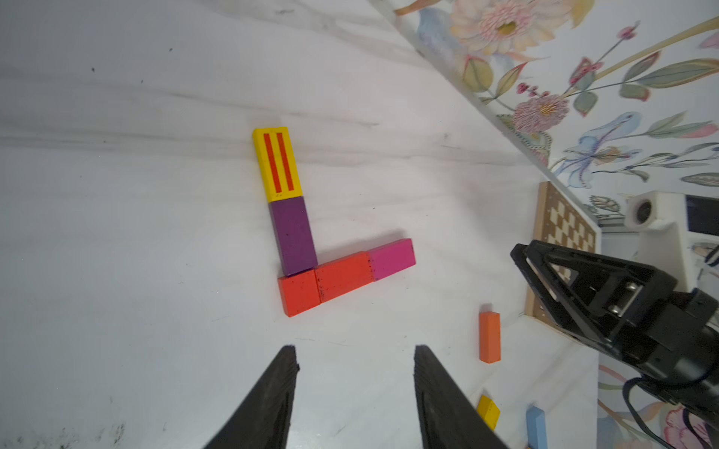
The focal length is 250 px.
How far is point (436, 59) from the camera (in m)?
0.37
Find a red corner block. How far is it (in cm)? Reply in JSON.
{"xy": [299, 292], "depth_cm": 21.2}
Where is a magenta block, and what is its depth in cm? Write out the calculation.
Location: (391, 259)
Endpoints: (387, 244), (397, 272)
Size in the image = √((397 - 387)² + (272 - 244)²) = 30 px
Physical size ≈ 3.1 cm
Depth = focal length × physical size / size in the image = 250 × 3.1 / 30 = 25.8 cm
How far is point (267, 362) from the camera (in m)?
0.21
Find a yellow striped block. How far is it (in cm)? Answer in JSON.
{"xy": [276, 163], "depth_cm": 21.1}
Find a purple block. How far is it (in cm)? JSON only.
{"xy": [292, 235], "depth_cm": 21.4}
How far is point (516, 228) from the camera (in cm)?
42.9
